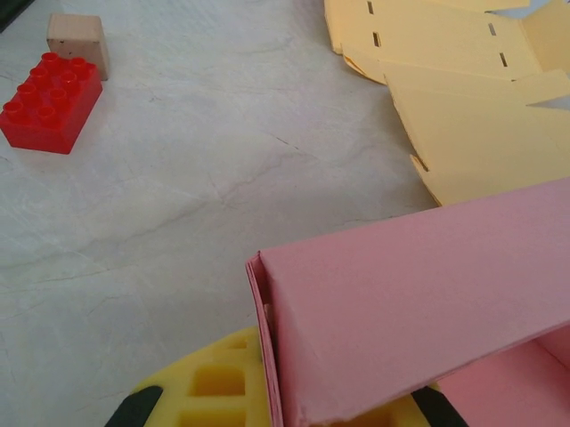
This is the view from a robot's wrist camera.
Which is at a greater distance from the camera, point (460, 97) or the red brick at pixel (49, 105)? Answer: point (460, 97)
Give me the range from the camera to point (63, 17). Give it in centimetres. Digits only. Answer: 22.6
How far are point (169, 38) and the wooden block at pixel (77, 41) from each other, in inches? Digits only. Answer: 3.4
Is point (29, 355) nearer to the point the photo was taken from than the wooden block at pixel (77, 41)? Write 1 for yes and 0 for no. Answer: 1
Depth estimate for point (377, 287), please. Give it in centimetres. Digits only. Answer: 6.7
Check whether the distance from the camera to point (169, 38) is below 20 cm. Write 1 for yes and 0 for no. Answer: 0
